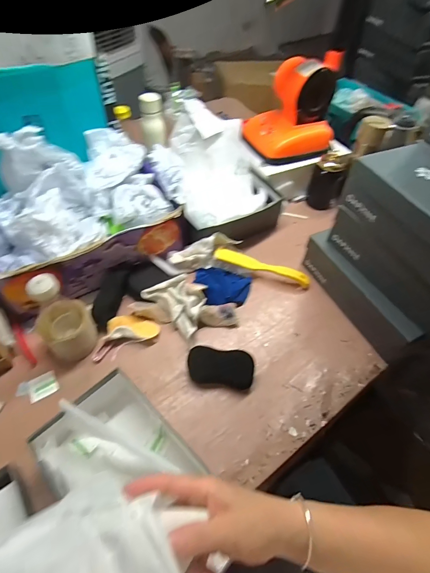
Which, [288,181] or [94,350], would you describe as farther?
[288,181]

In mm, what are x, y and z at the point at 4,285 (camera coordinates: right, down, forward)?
(-371, -2, 555)

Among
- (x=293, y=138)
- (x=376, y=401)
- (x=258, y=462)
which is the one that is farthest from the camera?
(x=376, y=401)

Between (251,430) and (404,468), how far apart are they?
637 mm

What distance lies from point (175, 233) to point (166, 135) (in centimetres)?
33.6

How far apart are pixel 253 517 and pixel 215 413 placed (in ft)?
0.925

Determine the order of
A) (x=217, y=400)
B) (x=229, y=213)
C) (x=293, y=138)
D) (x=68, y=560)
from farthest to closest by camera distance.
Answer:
(x=293, y=138) > (x=229, y=213) > (x=217, y=400) > (x=68, y=560)

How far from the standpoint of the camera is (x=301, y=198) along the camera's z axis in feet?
3.076

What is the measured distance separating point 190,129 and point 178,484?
0.817m

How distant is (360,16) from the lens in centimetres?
116.2

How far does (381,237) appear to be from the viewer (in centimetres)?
56.6

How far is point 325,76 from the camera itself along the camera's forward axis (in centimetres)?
74.7

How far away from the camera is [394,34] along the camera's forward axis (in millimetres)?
1050

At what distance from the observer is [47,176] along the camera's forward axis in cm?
65.9

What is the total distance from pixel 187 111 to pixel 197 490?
84.6cm

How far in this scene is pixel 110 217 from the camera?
2.298ft

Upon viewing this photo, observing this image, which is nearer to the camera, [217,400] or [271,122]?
[217,400]

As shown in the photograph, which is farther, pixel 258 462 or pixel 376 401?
pixel 376 401

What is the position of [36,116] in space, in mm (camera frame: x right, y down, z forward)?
(-373, -356, 657)

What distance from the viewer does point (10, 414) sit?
0.541 meters

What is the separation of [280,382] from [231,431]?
5.07 inches

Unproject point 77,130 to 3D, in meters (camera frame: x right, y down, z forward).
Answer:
(-0.309, -0.352, 0.707)

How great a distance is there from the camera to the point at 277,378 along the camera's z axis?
0.601 metres
